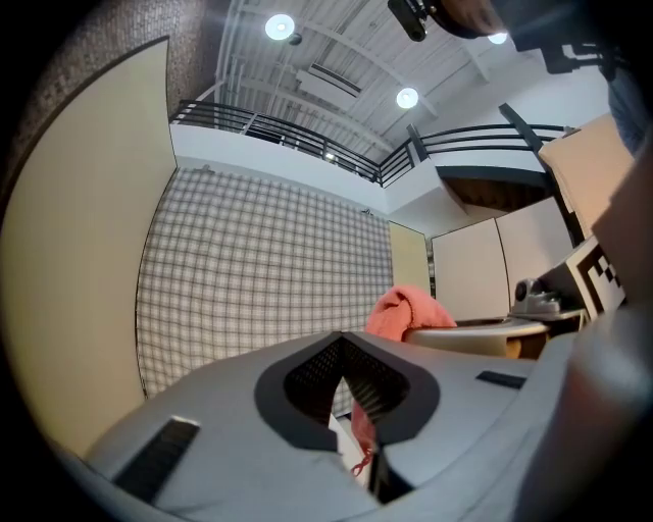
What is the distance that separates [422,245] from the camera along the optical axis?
5.777 feet

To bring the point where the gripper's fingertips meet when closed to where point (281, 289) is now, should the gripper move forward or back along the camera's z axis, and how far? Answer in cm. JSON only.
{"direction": "forward", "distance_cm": 76.9}

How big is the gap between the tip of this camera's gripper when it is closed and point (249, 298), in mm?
847

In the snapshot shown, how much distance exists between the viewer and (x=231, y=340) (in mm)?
682

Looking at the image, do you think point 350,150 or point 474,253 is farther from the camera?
point 350,150

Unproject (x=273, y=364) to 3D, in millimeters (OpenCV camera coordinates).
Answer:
(-30, 53, 64)

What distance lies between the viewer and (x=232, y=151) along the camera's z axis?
144.1 centimetres

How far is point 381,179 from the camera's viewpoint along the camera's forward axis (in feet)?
9.558

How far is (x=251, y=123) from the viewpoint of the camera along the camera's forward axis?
5.890 feet

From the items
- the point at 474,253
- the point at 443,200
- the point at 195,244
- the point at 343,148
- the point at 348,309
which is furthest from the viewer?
the point at 343,148

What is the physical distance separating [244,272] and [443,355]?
931mm

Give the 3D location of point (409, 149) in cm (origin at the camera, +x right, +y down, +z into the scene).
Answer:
(142.0, -205.3, 240.0)

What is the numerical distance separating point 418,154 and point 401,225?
1629mm

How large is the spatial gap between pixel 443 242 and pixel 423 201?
78.0 centimetres

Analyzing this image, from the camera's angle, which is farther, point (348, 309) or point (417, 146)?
point (417, 146)

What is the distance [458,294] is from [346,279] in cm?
134.8

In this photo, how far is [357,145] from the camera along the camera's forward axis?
13.124 feet

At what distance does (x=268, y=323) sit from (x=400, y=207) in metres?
2.455

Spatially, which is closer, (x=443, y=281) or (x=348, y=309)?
(x=348, y=309)

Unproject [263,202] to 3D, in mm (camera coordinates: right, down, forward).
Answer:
(-469, -366, 938)

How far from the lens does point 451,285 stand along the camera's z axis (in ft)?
4.982

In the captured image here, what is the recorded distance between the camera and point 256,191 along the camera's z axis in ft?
3.052

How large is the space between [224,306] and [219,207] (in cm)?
59.2

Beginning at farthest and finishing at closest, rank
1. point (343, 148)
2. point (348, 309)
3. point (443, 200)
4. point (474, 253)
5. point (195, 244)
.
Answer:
1. point (343, 148)
2. point (443, 200)
3. point (474, 253)
4. point (348, 309)
5. point (195, 244)

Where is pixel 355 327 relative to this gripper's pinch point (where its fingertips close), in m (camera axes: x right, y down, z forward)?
(0.147, 0.466, 0.960)

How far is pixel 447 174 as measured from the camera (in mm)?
1824

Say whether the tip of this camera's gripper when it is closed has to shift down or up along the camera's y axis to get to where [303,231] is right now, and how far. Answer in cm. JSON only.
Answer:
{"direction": "up", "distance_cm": 22.7}
